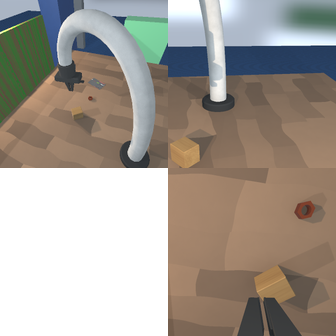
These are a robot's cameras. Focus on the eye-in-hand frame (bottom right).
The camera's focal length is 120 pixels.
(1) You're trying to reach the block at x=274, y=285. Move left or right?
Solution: right
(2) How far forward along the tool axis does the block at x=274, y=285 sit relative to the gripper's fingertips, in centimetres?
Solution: approx. 6.4 cm
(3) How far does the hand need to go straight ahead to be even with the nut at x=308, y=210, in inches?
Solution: approx. 3.8 in
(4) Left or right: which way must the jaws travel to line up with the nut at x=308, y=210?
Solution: right
